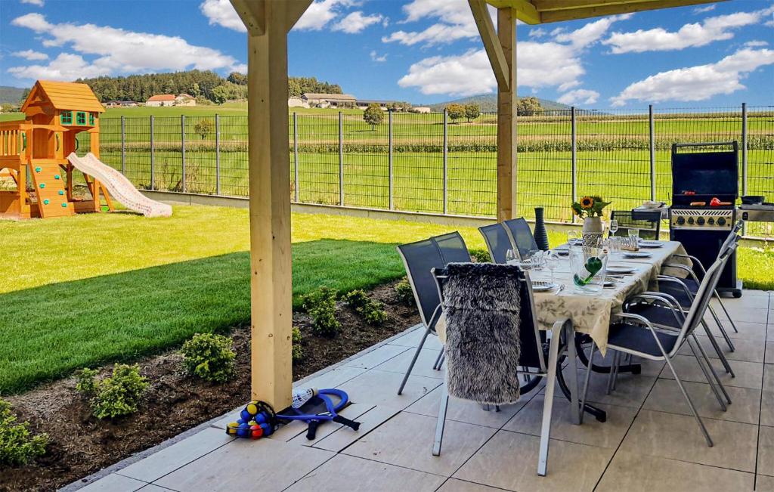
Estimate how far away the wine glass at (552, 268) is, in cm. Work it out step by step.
Edge pixels: (550, 250), (554, 283)
Actual span ~ 19.7 cm
Span in pixels = sqrt((554 - 550)**2 + (283 - 250)**2) = 33 px
Focal length ~ 710 px
Distance = focal length * actual span / span in pixels = 710 * 19.7 / 33 = 423.8 cm
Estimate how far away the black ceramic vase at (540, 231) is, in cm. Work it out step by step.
Edge pixels: (537, 206), (543, 250)
Actual span ~ 37.6 cm
Span in pixels = sqrt((543 - 537)**2 + (250 - 206)**2) = 44 px
Distance = focal length * actual span / span in pixels = 710 * 37.6 / 44 = 606.7 cm
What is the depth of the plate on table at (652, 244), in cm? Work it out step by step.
Edge pixels: (638, 243), (662, 245)
Actual span ~ 18.8 cm
Span in pixels = sqrt((662 - 638)**2 + (245 - 243)**2) = 24 px
Distance = focal length * actual span / span in pixels = 710 * 18.8 / 24 = 556.2 cm
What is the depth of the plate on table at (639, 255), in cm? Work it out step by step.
Edge pixels: (623, 255), (651, 255)
Actual span ~ 19.5 cm
Span in pixels = 651 - 623 = 28 px
Distance = focal length * actual span / span in pixels = 710 * 19.5 / 28 = 494.5 cm
